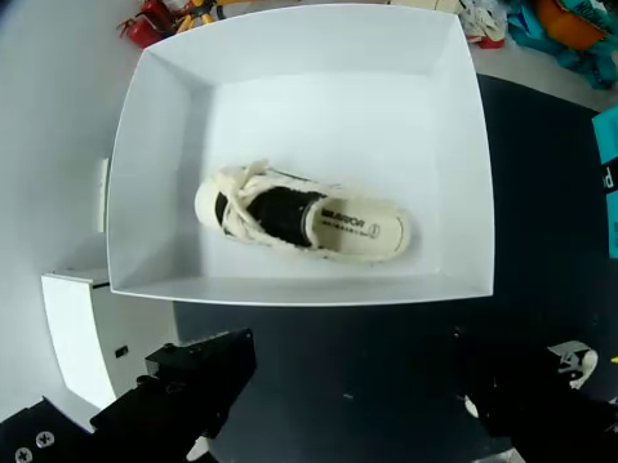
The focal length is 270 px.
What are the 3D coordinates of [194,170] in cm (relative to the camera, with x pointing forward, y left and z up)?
(37.3, 17.2, 8.9)

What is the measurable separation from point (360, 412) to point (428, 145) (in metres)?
0.393

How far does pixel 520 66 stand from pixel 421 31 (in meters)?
1.446

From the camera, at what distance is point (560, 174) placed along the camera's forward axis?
11.57 inches

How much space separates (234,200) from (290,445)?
1.270 feet

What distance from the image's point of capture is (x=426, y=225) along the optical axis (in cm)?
32.5

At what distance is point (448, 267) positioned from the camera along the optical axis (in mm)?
292

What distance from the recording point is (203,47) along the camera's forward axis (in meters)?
0.270

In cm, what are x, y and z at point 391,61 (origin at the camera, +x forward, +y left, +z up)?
(30.5, -10.2, 23.3)

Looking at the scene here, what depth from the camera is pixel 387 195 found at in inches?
13.10

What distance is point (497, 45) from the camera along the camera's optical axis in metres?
0.949

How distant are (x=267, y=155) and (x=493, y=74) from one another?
1.374 meters

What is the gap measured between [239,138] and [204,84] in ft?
0.405

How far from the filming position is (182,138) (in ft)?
1.230

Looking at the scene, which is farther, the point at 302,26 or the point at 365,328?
the point at 365,328

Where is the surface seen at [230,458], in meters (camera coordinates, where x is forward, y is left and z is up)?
(0.362, 0.169, -0.416)

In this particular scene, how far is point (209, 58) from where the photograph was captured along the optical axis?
29.9 cm

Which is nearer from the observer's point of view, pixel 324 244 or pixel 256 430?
pixel 324 244

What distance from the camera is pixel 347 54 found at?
0.302 metres

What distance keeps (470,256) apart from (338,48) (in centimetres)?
29.1

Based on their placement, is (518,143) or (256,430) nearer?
(518,143)
